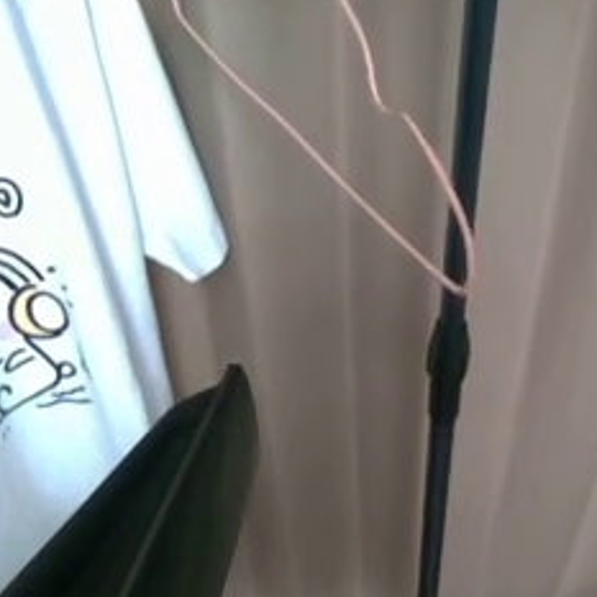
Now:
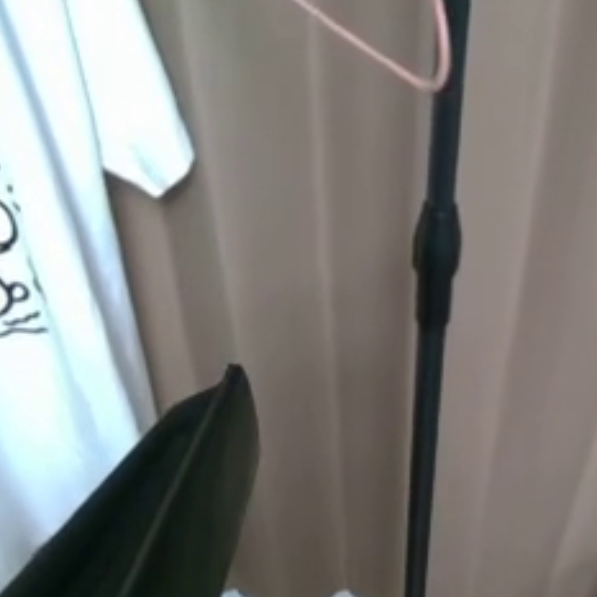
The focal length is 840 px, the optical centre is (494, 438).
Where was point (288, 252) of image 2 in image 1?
[311, 318]
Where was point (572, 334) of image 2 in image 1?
[573, 394]
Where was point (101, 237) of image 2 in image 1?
[141, 317]
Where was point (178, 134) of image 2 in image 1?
[213, 227]
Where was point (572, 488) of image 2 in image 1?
[572, 527]
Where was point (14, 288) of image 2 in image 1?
[62, 366]
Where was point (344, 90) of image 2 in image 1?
[365, 182]
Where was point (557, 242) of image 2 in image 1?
[560, 313]
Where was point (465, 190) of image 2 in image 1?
[475, 272]
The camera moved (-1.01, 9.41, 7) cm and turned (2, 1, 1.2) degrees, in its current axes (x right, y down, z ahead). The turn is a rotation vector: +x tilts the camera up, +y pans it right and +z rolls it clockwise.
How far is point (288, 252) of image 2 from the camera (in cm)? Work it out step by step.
Match in image 1: (311, 318)
Lens distortion: small
Without the rotation = (311, 318) rotated by (-2, -1, -1.2) degrees = (294, 351)
Shift in y = 351 - 252 = 99 px
Pixels from centre = 351 - 438 = -87 px
Depth = (focal length * move down - pixels from centre * move ahead) / shift = (840 * 9.41 - (-87) * 7) / 99 = (7904.4 - (-609)) / 99 = 8513.4 / 99 = 86.0 cm
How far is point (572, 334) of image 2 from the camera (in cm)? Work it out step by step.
Match in image 1: (573, 394)
Lens distortion: small
Without the rotation = (573, 394) rotated by (-2, -1, -1.2) degrees = (558, 422)
Shift in y = 422 - 334 = 88 px
Pixels from centre = 422 - 438 = -16 px
Depth = (focal length * move down - pixels from centre * move ahead) / shift = (840 * 9.41 - (-16) * 7) / 88 = (7904.4 - (-112)) / 88 = 8016.4 / 88 = 91.1 cm
